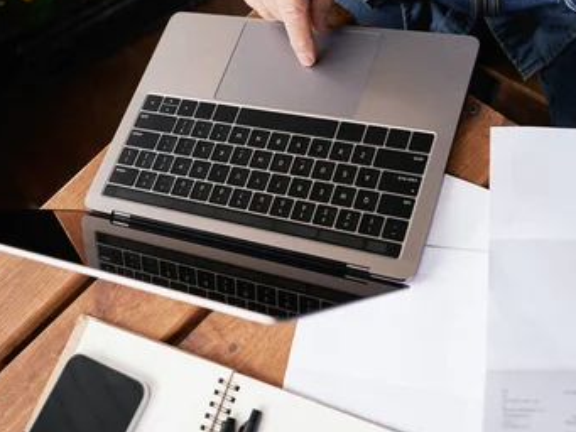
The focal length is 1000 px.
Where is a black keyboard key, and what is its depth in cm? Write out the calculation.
Location: (289, 122)
Edges: (239, 115), (336, 129)
Size in pixels = √((336 - 239)² + (129 - 115)²) = 98 px
Physical size ≈ 8.6 cm
Distance = focal length · physical size / size in pixels = 1000 · 8.6 / 98 = 87.8 cm
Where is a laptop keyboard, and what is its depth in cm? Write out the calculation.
Location: (276, 172)
Edges: (120, 152), (418, 193)
Size in pixels = √((418 - 120)² + (193 - 152)²) = 301 px
Physical size ≈ 25.4 cm
Distance = focal length · physical size / size in pixels = 1000 · 25.4 / 301 = 84.4 cm
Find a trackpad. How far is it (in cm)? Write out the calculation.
Location: (293, 81)
Edges: (223, 75), (370, 70)
Size in pixels = √((370 - 223)² + (75 - 70)²) = 147 px
Physical size ≈ 13.1 cm
Distance = focal length · physical size / size in pixels = 1000 · 13.1 / 147 = 89.1 cm
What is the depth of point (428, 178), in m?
0.80
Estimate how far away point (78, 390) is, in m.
0.83
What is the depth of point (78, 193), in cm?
92.1
